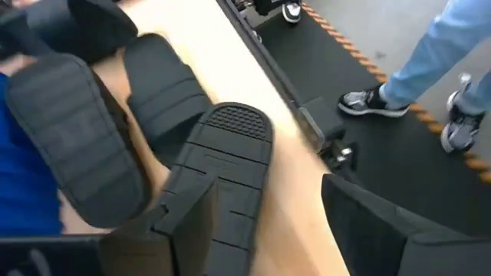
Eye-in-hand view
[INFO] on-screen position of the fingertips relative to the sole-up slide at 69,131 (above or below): Below.
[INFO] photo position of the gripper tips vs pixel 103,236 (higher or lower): Higher.
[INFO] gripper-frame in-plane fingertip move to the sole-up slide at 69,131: Left: 216 mm, down: 32 mm.
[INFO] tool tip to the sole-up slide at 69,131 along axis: 173 mm.
